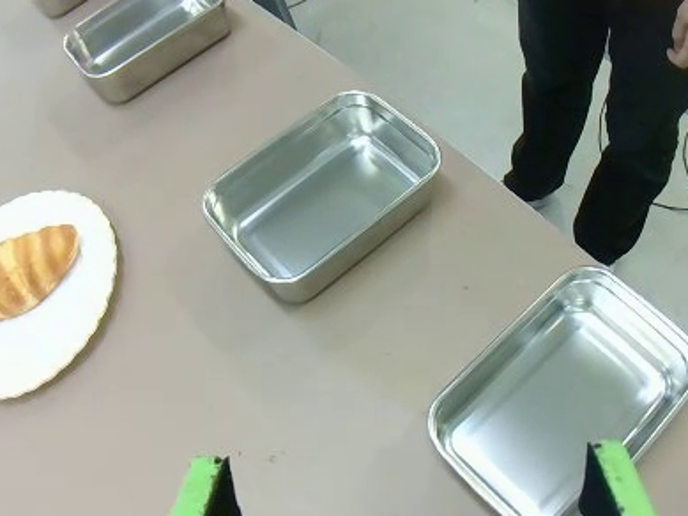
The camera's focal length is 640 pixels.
[request] is the bread at pixel 16,273 closer than 1200 mm to the camera
Options: Yes | No
[reply] Yes
[request] From where this photo was taken, how far away is the spot at pixel 375,508?
Options: 248 mm | 140 mm | 438 mm
[reply] 438 mm
[request] Is it the case that the spot at pixel 462,135 is closer to the camera than the spot at pixel 527,331?
Options: No | Yes
[reply] No
[request] What's nearer the camera in this picture, the spot at pixel 618,241 or the spot at pixel 16,83?
Options: the spot at pixel 618,241 | the spot at pixel 16,83
[reply] the spot at pixel 16,83
[request] Please report the distance between the lens and the spot at pixel 135,106.
Options: 676 mm | 1060 mm
[reply] 676 mm
[request] What distance separates the spot at pixel 209,7 from the camera?
Options: 660 mm | 333 mm
[reply] 660 mm
